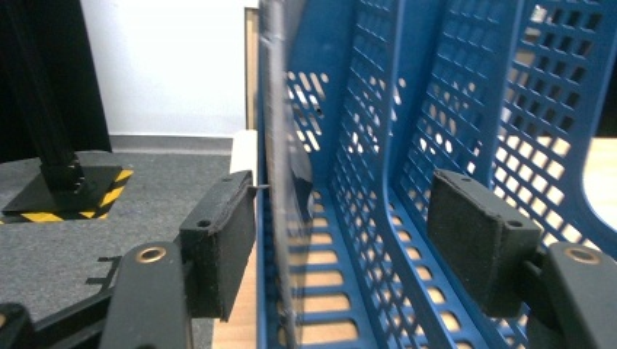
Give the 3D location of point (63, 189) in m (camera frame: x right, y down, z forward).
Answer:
(-0.956, 0.060, 1.215)

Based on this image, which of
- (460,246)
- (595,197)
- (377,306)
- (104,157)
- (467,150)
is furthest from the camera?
(104,157)

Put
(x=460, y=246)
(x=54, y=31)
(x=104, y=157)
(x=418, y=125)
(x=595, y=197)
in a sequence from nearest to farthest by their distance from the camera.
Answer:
(x=460, y=246) < (x=418, y=125) < (x=595, y=197) < (x=54, y=31) < (x=104, y=157)

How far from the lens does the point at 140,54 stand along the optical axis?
1331 mm

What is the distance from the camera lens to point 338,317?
0.789 ft

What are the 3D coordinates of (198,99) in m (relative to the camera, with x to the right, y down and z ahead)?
(-0.519, -0.350, 1.473)

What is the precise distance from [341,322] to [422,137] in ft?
0.639

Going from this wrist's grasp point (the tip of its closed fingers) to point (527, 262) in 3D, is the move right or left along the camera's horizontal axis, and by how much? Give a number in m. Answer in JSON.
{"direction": "right", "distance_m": 0.038}

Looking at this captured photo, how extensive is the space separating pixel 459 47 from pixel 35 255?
4.138 feet

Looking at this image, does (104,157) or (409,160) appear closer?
(409,160)

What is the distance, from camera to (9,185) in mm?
1234

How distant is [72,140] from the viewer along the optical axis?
4.130 feet

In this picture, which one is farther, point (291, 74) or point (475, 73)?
point (291, 74)

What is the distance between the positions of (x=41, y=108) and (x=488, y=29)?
130.9cm

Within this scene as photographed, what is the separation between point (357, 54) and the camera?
273mm

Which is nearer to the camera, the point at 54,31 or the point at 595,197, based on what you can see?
the point at 595,197

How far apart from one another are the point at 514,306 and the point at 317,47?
0.879 feet

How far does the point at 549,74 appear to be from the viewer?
27.1cm

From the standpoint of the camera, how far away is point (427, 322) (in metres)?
0.165

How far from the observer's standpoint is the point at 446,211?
9.2 centimetres

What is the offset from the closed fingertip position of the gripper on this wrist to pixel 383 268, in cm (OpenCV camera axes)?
(4.1, 5.7, 10.3)

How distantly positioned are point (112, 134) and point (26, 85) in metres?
0.510

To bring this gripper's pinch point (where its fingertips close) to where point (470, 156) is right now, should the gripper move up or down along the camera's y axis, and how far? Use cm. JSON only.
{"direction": "up", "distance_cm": 2.2}

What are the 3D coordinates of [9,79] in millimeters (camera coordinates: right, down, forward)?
(-937, -297, 981)

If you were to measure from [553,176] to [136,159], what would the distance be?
1597 millimetres

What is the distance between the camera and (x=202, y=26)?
1311 mm

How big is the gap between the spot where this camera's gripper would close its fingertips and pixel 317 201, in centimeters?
24.5
